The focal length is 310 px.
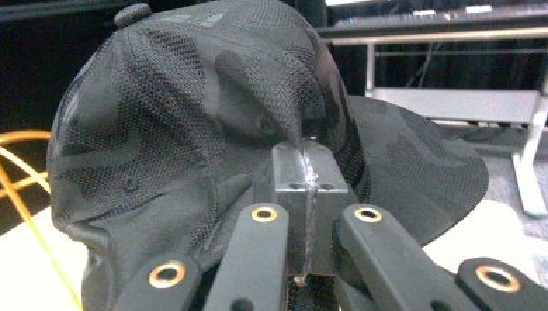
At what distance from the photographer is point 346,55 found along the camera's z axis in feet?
6.062

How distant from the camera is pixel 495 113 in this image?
61.41 inches

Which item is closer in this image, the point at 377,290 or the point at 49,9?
the point at 377,290

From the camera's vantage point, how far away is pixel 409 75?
171.5 cm

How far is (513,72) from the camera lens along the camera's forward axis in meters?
1.545

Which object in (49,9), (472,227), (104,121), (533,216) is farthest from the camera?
(533,216)

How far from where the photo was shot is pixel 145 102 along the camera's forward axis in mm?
132

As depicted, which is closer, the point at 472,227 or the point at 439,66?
the point at 472,227

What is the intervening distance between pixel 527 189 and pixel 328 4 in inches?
48.46

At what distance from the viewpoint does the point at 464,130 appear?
6.386 ft

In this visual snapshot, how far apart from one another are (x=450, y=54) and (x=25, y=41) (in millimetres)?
1824

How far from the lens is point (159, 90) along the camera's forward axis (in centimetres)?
13.2

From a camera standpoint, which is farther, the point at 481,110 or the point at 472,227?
the point at 481,110

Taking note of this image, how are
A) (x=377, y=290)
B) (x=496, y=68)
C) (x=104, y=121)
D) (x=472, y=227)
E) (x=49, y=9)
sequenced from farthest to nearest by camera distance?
(x=496, y=68)
(x=49, y=9)
(x=472, y=227)
(x=104, y=121)
(x=377, y=290)

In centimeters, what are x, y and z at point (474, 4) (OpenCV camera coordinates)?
(83.3, -62.7, 127.4)

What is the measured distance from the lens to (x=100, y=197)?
145mm

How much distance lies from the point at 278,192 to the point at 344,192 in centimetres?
1.8

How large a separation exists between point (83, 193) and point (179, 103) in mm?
66

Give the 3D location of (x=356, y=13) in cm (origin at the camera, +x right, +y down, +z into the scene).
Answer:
(38.7, -67.1, 143.9)

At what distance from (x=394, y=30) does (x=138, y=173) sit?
40.90 inches

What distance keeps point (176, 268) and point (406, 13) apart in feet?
5.199

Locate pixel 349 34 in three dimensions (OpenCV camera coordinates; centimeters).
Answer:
(25.8, -41.7, 105.2)

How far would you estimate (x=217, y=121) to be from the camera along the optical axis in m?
0.135
